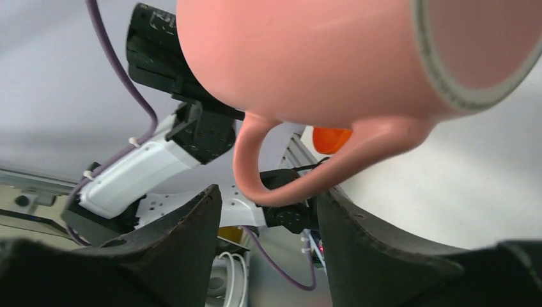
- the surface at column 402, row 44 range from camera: 51 mm.
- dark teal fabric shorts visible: False.
